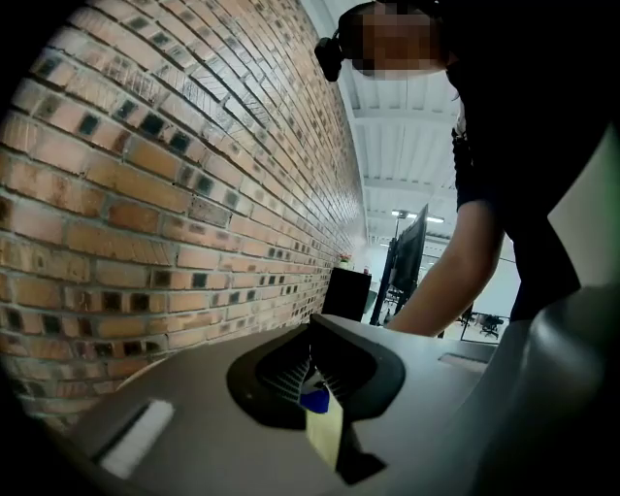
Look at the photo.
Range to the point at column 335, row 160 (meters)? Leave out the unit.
1.067

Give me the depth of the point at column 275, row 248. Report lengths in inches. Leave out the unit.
24.7

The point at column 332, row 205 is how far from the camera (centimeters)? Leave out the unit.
119.6

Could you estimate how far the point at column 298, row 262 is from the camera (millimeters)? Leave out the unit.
848

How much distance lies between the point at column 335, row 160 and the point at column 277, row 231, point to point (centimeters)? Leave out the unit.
84.8

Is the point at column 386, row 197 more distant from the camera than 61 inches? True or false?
True.

